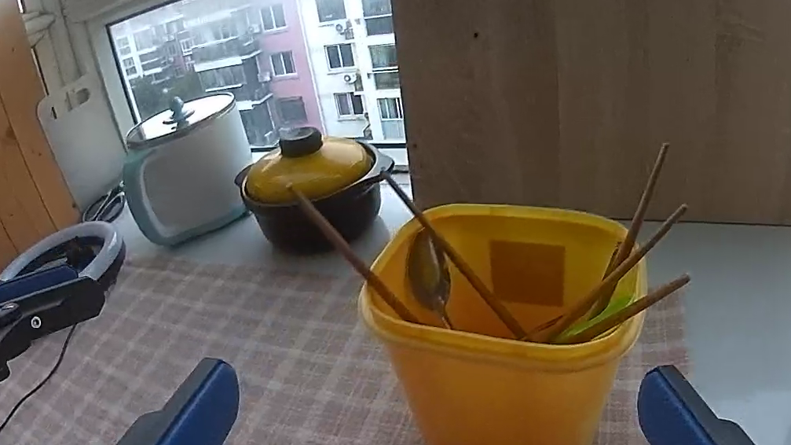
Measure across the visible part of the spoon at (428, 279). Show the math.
Actual span ~ 5.3 cm
Opposite edges: (420, 231), (434, 312)
Span in pixels = sqrt((434 - 420)**2 + (312 - 231)**2) = 82 px
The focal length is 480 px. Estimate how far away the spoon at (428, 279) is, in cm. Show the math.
Depth = focal length * actual span / span in pixels = 480 * 5.3 / 82 = 31.0 cm
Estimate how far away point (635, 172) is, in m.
0.494
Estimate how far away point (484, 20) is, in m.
0.469
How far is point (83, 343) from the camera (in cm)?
43.5
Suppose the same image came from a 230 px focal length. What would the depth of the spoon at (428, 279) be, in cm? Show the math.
Depth = focal length * actual span / span in pixels = 230 * 5.3 / 82 = 14.9 cm
